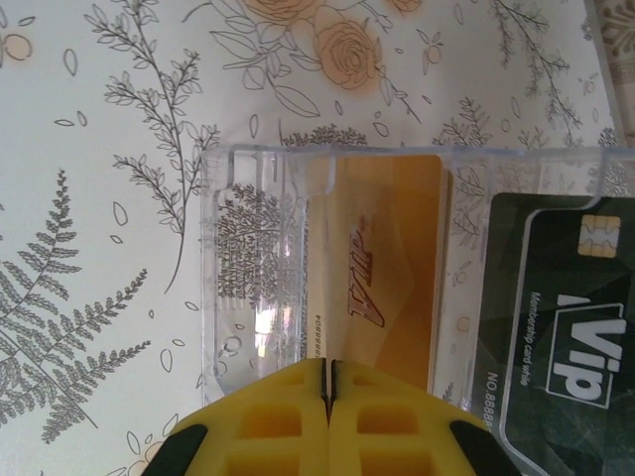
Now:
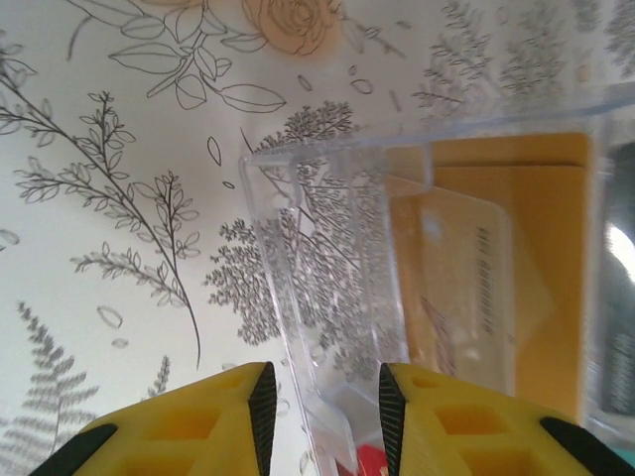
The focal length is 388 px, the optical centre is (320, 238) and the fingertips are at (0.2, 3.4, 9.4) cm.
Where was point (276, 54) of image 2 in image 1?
[325, 79]
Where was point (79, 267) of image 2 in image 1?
[117, 164]
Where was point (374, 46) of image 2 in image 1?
[399, 104]
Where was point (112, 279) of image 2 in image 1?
[136, 184]
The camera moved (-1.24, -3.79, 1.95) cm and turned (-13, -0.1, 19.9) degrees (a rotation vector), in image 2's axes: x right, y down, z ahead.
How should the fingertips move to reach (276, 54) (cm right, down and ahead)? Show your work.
Same point in image 1: (325, 79)
Lens distortion: small
Without the rotation = (325, 79) rotated by (13, 0.1, -19.9) degrees = (248, -25)
Disparity in y = -25 − 54 = -79 px
Pixels from centre = -25 − 238 = -263 px
Depth = (focal length × move down − pixels from centre × move ahead) ÷ disparity = (388 × (-3.79) − (-263) × 1.95) ÷ (-79) = (-1470.52 − (-512.85)) ÷ (-79) = -957.67 ÷ (-79) = 12.1 cm
Right of the camera = (x − centre x) × depth ÷ focal length = (276 − 320) × 12.1 ÷ 388 = -1.4 cm
Down from the camera = (y − centre y) × depth ÷ focal length = (54 − 238) × 12.1 ÷ 388 = -5.7 cm
From the fingertips = (right, down, depth) − fingertips = (-1.4, -5.7, 12.1) − (0.2, 3.4, 9.4) = (-1.6, -9.1, 2.7) cm
Between the fingers? no
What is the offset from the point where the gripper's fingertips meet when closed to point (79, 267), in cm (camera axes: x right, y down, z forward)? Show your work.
Same point in image 1: (117, 164)
Lens distortion: small
Without the rotation = (117, 164) rotated by (13, 0.1, -19.9) degrees = (79, 149)
Disparity in y = 149 − 267 = -118 px
Pixels from centre = 149 − 238 = -89 px
Depth = (focal length × move down − pixels from centre × move ahead) ÷ disparity = (388 × (-3.79) − (-89) × 1.95) ÷ (-118) = (-1470.52 − (-173.55)) ÷ (-118) = -1296.97 ÷ (-118) = 11.0 cm
Right of the camera = (x − centre x) × depth ÷ focal length = (79 − 320) × 11.0 ÷ 388 = -6.8 cm
Down from the camera = (y − centre y) × depth ÷ focal length = (267 − 238) × 11.0 ÷ 388 = 0.8 cm
From the fingertips = (right, down, depth) − fingertips = (-6.8, 0.8, 11.0) − (0.2, 3.4, 9.4) = (-7.0, -2.6, 1.6) cm
Between the fingers? no
